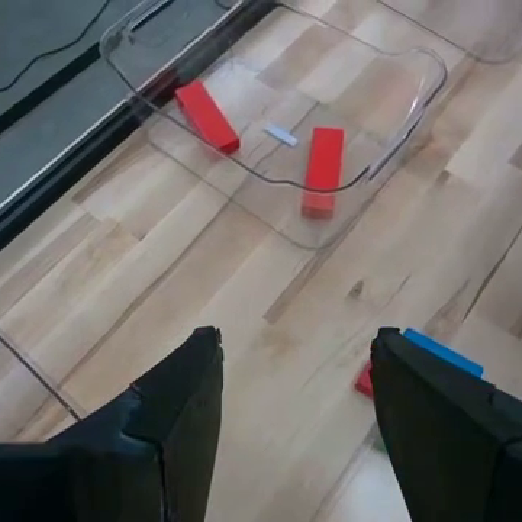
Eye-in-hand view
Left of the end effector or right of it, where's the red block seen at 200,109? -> left
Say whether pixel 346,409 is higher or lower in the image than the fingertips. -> lower
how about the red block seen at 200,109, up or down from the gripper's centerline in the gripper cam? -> up
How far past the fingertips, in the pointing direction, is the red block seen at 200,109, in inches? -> 15
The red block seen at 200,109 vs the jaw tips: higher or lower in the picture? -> higher
